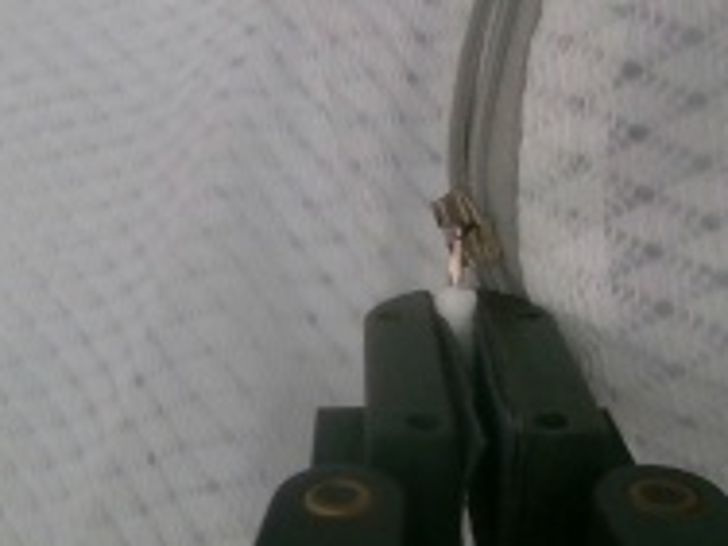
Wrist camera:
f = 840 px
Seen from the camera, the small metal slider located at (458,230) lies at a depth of 5 in.
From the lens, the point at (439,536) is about 3 in away.
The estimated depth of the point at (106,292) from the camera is 5 in.
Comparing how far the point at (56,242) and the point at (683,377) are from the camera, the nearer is the point at (683,377).
